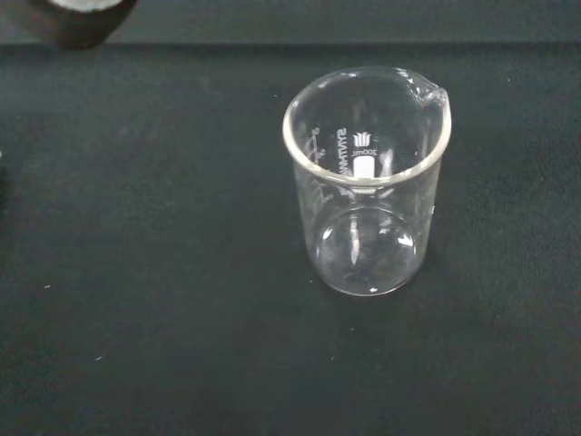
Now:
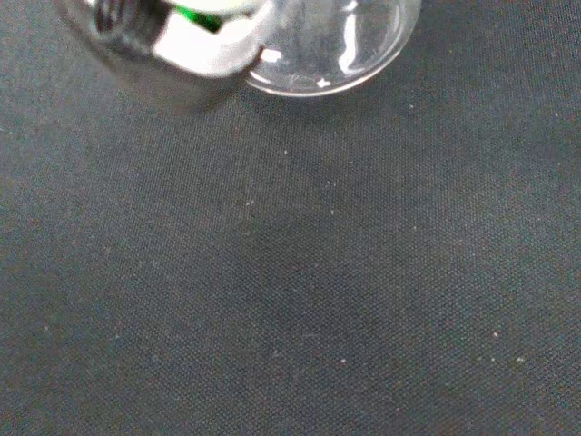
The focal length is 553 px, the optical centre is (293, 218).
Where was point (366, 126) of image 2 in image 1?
[389, 315]
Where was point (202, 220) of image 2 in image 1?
[300, 366]
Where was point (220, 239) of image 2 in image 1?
[310, 378]
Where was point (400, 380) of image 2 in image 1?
out of view
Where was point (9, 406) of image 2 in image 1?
out of view
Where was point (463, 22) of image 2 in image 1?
[442, 255]
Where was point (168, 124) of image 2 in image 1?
[278, 308]
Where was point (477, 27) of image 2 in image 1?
[450, 259]
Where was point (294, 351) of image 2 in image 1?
out of view
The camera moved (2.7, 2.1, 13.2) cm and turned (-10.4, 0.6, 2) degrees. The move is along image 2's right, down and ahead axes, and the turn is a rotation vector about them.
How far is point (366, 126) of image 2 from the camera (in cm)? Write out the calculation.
Same point in image 1: (389, 315)
Lens distortion: small
Without the rotation = (389, 315) rotated by (10.4, -0.6, -2) degrees = (383, 210)
Shift in y = 210 - 126 = 84 px
Pixels from centre = 210 - 218 = -8 px
Depth = (focal length × move down - pixels from centre × move ahead) / shift = (553 × 2.1 - (-8) × 13.2) / 84 = (1161.3 - (-105.6)) / 84 = 1266.9 / 84 = 15.1 cm
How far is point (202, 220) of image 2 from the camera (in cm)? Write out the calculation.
Same point in image 1: (300, 366)
Lens distortion: small
Without the rotation = (300, 366) rotated by (10.4, -0.6, -2) degrees = (297, 262)
Shift in x = 297 - 202 = 95 px
Pixels from centre = 297 - 293 = 4 px
Depth = (focal length × move right - pixels from centre × move ahead) / shift = (553 × 2.7 - 4 × 13.2) / 95 = (1493.1 - 52.8) / 95 = 1440.3 / 95 = 15.2 cm
